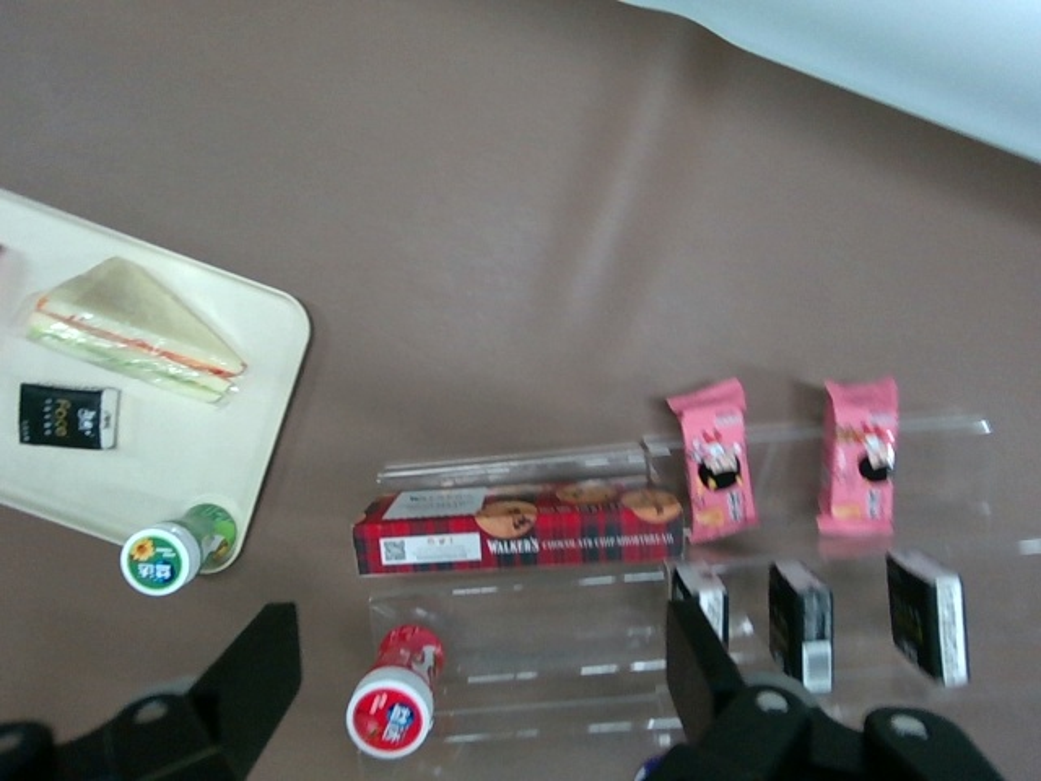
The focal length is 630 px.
<question>After turning the printed photo 360 degrees, which side of the pink snack packet at <709, 414> is the sandwich on, left or right?
(A) right
(B) left</question>
<answer>B</answer>
<question>A person stands across from the camera looking straight at it. To that person, is the sandwich on the left or right side of the pink snack packet at <709, 414>?
(A) left
(B) right</question>
<answer>B</answer>
